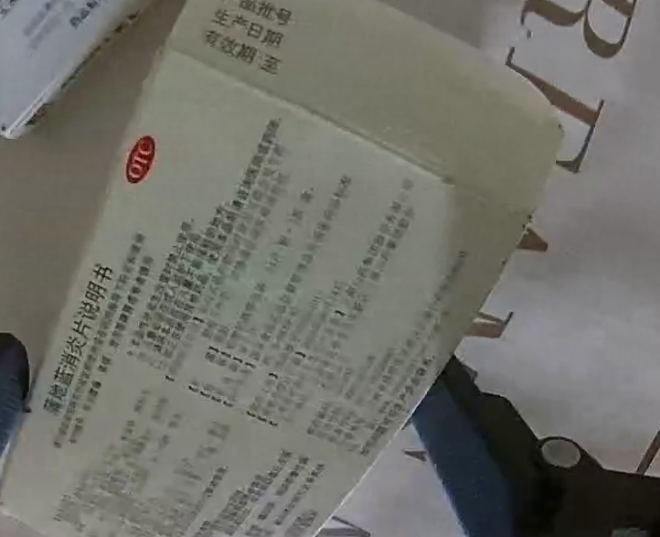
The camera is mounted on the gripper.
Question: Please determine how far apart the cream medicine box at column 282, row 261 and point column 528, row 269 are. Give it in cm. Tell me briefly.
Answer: Roughly 6.0 centimeters in a straight line.

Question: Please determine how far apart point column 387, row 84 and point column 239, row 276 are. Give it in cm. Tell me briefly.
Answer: Roughly 3.4 centimeters in a straight line.

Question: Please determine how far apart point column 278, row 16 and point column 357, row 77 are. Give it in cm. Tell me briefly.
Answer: Roughly 1.4 centimeters in a straight line.

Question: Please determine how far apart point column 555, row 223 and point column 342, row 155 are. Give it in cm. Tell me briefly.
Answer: Roughly 5.9 centimeters in a straight line.

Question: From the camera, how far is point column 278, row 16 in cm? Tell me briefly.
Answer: About 6.9 centimeters.

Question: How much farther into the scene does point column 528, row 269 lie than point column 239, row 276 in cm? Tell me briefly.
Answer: Roughly 3.4 centimeters farther from the camera.

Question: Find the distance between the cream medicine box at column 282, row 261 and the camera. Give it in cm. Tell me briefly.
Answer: 7.9 centimeters, roughly.

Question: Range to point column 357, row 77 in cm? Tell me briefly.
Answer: 7.2 centimeters or so.

